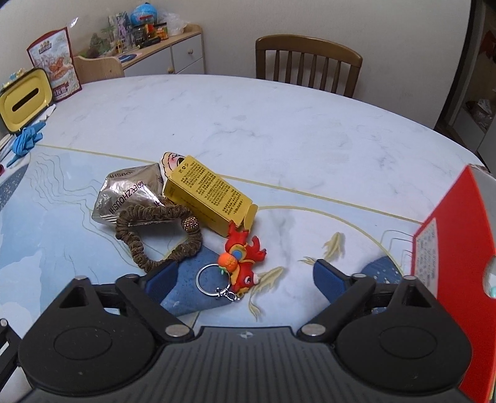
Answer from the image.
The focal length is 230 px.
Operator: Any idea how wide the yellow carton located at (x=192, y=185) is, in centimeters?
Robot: Roughly 3.9cm.
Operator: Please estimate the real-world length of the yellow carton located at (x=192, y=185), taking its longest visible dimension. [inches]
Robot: Roughly 3.1in.
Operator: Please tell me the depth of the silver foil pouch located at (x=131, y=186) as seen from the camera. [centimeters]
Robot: Roughly 19.1cm.
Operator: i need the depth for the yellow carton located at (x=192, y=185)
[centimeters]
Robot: Roughly 18.2cm.
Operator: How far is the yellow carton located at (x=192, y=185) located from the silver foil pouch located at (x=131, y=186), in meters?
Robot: Roughly 0.060m.
